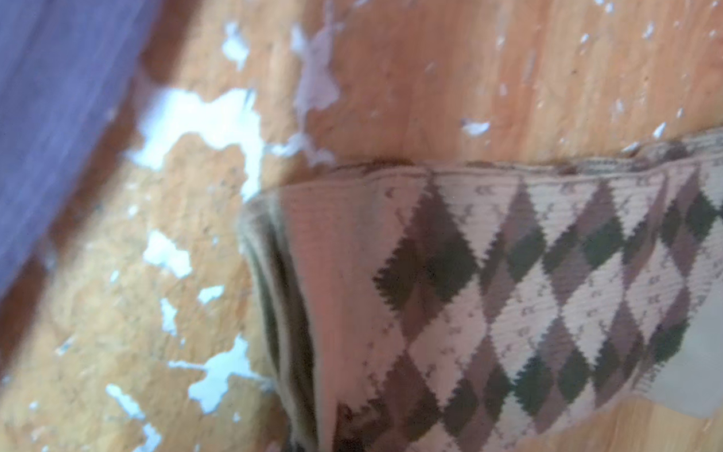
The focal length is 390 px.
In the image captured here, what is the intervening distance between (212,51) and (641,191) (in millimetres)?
131

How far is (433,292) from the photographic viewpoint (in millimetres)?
104

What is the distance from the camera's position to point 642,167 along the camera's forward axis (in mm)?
133

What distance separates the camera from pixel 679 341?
0.15 metres

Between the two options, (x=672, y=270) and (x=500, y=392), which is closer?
(x=500, y=392)

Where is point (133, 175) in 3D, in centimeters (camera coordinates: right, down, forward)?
(-4.2, -0.9, 6.7)

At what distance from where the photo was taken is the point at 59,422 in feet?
0.24

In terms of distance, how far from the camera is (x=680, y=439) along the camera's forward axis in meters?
0.22

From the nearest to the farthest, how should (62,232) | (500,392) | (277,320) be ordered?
(62,232), (277,320), (500,392)

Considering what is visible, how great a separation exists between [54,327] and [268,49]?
0.06 m

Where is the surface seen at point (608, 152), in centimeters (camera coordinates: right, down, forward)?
(7.8, -2.2, 13.1)

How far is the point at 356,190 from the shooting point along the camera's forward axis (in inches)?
3.43

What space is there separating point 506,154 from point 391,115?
3.9cm

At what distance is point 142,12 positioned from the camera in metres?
0.06

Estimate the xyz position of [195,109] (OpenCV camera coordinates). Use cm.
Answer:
(-3.1, -2.1, 6.9)

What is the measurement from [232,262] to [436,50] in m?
0.07

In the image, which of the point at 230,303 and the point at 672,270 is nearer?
the point at 230,303

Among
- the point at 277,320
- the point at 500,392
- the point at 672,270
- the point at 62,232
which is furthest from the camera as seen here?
the point at 672,270

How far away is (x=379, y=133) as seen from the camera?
89 mm

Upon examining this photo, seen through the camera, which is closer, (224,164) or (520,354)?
(224,164)

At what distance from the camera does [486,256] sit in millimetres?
109

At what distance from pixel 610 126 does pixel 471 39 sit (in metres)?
0.06

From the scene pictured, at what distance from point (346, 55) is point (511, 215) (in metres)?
0.06
